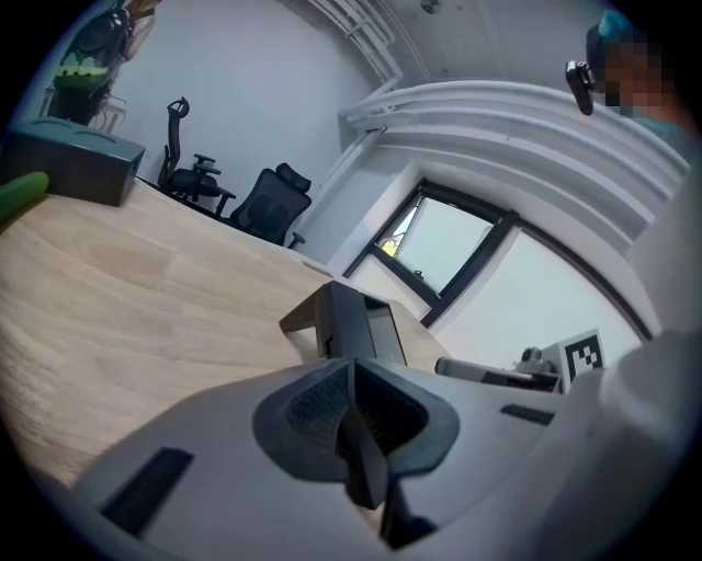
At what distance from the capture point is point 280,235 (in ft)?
4.088

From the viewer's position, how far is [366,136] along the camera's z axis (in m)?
1.451

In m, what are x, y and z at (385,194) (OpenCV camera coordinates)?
(0.296, -0.726, 1.322)

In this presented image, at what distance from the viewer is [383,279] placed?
4.729 feet

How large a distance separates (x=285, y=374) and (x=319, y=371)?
0.017 metres

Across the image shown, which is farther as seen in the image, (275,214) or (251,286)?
(275,214)

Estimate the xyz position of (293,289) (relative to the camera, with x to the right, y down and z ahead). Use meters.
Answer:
(-0.104, 0.020, 0.289)

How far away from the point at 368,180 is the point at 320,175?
722 millimetres

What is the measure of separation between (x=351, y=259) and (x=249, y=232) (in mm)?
924

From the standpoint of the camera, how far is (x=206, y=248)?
20.2 cm

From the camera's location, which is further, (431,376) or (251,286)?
(251,286)

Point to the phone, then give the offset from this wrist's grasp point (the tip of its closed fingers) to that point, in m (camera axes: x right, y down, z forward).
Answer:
[346, 320], offset (-0.012, -0.018, 0.026)

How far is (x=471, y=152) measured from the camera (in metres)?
0.896

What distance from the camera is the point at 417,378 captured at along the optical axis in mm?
67

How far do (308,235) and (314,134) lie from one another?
120.5 cm

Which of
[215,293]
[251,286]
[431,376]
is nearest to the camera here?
[431,376]

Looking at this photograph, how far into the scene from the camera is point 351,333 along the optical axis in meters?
0.136

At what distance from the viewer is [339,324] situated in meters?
0.128
